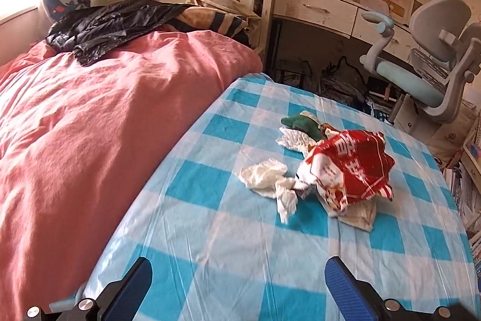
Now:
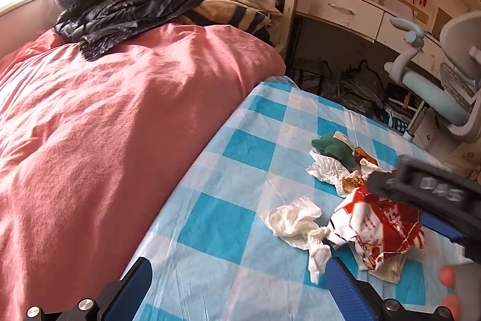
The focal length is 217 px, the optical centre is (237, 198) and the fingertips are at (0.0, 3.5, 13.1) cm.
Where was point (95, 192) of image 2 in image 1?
[97, 160]
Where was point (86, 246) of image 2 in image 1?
[89, 200]
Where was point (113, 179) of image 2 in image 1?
[113, 150]
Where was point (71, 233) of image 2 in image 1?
[76, 190]
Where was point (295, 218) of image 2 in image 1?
[263, 172]
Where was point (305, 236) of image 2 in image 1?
[273, 186]
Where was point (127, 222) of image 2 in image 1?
[123, 183]
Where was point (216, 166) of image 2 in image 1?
[197, 141]
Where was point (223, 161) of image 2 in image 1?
[203, 137]
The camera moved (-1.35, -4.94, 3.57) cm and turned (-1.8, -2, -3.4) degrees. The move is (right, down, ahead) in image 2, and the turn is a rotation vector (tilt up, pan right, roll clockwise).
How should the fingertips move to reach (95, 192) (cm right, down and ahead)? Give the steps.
Same point in image 1: (97, 160)
Lens distortion: too large to triangulate
Estimated depth ~ 15.7 cm
Right of the camera ~ -12.2 cm
Down from the camera ~ -0.5 cm
From the fingertips = (right, down, depth) - fingertips = (-12.2, -0.5, 15.7) - (0.0, 3.5, 13.1) = (-12.2, -4.0, 2.6) cm
Is that point where the fingertips would close? no
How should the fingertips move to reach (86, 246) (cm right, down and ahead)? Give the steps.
Same point in image 1: (89, 200)
Lens distortion: too large to triangulate
Estimated depth ~ 13.9 cm
Right of the camera ~ -12.0 cm
Down from the camera ~ 3.8 cm
From the fingertips = (right, down, depth) - fingertips = (-12.0, 3.8, 13.9) - (0.0, 3.5, 13.1) = (-12.0, 0.3, 0.8) cm
Is that point where the fingertips would close? no
